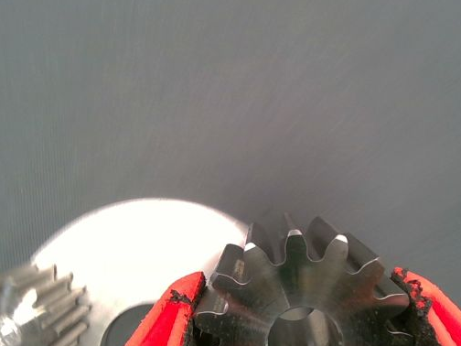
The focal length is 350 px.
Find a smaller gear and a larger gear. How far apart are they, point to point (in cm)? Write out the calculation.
Smaller gear: at (27, 316), depth: about 12.7 cm
Larger gear: at (300, 325), depth: about 8.6 cm
Gap across the image: about 9.7 cm
Depth gap = 12.7 - 8.6 = 4.1 cm
Total distance = sqrt(gap across the image^2 + depth gap^2) = sqrt(9.7^2 + 4.1^2) = 10.5 cm
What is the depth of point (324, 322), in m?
0.082
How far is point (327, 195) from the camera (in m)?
0.165
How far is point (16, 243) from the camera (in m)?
0.155
